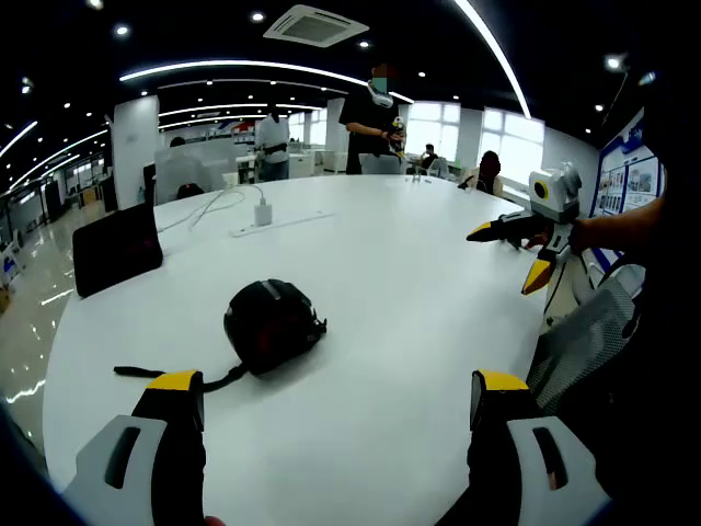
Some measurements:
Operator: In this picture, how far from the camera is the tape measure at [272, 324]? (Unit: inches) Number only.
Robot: 7.2
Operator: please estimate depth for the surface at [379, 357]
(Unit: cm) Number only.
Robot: 24.3
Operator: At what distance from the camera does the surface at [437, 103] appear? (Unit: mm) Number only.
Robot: 4642
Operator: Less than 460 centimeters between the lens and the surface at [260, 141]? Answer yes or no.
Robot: yes
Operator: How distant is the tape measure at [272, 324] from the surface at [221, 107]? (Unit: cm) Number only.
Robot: 735.2
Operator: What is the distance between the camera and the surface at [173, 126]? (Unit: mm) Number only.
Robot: 4248
